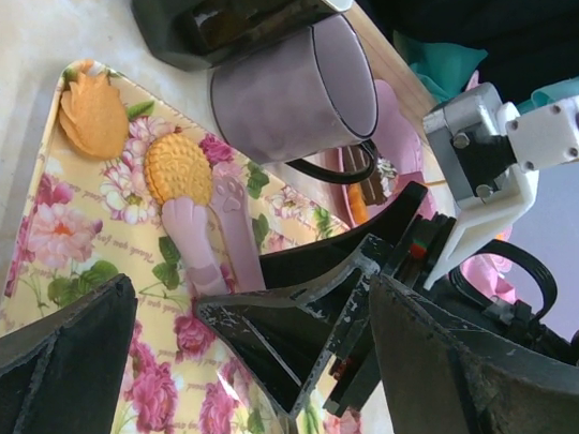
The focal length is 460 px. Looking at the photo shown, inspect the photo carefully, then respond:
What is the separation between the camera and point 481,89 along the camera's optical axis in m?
0.18

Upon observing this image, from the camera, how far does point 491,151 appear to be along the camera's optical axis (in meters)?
0.17

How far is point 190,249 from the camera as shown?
261 millimetres

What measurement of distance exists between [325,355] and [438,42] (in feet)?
1.74

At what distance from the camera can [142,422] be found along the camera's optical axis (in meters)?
0.22

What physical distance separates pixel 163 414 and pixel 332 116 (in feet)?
0.62

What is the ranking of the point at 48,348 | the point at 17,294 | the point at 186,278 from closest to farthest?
1. the point at 48,348
2. the point at 17,294
3. the point at 186,278

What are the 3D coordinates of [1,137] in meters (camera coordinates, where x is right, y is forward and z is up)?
(-0.126, 0.192, 0.035)

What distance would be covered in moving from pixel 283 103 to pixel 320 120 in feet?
0.08

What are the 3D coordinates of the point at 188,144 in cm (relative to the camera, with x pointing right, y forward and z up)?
(-6.1, 27.5, 4.4)

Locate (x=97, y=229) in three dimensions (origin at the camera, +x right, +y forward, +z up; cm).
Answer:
(-9.4, 21.8, -0.6)

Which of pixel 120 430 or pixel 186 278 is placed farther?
pixel 186 278

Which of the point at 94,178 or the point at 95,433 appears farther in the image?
the point at 94,178

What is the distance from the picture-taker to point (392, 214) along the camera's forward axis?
0.24m

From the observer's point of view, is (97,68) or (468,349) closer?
(468,349)

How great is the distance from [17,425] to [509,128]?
16.1cm

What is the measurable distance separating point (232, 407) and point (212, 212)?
0.388 ft

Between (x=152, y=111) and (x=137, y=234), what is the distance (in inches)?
2.78

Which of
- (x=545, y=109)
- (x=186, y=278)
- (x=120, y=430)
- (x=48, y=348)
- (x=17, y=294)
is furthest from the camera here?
(x=186, y=278)

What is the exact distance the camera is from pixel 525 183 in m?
0.17

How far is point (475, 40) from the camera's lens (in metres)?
0.61

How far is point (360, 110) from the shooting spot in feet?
1.08

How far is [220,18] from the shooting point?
0.25m
